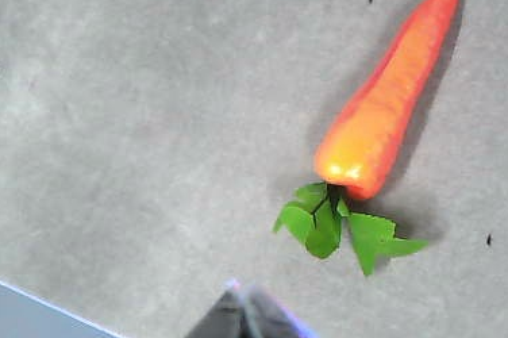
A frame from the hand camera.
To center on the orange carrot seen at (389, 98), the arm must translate right.
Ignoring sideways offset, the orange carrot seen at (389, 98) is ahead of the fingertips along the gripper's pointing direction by 22 cm.
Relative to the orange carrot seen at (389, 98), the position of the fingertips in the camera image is lower.
